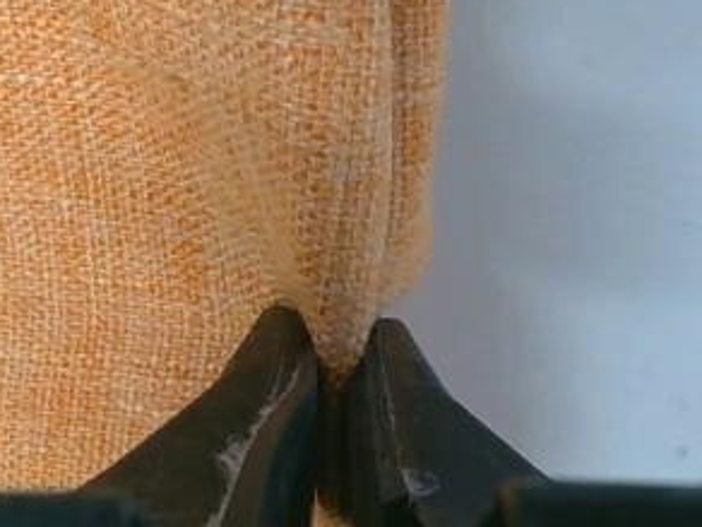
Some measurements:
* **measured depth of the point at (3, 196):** 161 millimetres
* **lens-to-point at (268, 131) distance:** 135 millimetres
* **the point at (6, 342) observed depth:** 169 millimetres
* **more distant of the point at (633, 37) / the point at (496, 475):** the point at (633, 37)
